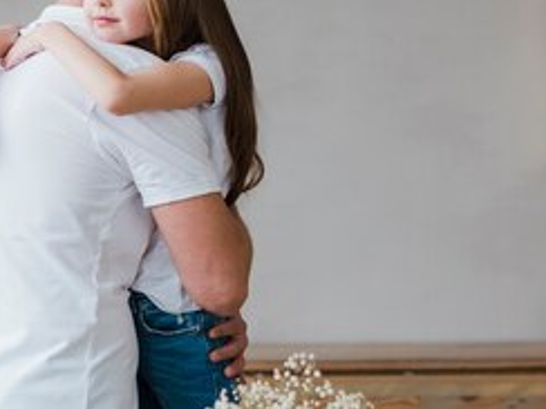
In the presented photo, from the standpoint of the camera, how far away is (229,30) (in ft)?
8.04

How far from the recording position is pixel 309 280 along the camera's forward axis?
181 inches

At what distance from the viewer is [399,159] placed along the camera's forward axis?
15.3 ft

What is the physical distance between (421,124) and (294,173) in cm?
34

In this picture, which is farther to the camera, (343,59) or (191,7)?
(343,59)

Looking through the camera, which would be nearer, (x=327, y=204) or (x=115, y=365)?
(x=115, y=365)

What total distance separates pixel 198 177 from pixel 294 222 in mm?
2265

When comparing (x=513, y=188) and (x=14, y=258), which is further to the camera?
(x=513, y=188)

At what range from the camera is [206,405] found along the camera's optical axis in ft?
8.01

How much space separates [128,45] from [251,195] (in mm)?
2146

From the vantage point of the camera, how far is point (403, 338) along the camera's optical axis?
4.66m

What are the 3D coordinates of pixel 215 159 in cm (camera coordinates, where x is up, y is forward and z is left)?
(6, 246, 7)

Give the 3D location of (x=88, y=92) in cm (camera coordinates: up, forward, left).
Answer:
(13, 227, 22)

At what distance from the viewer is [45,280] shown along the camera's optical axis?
7.42 feet

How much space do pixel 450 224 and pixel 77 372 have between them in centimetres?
252

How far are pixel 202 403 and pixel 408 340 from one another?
2254mm

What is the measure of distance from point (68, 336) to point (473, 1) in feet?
8.63

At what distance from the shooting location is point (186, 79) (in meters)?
2.35

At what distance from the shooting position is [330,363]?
4112mm

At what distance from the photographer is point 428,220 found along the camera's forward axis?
468 centimetres

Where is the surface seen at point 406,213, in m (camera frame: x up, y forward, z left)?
(-0.02, 4.66, -0.32)
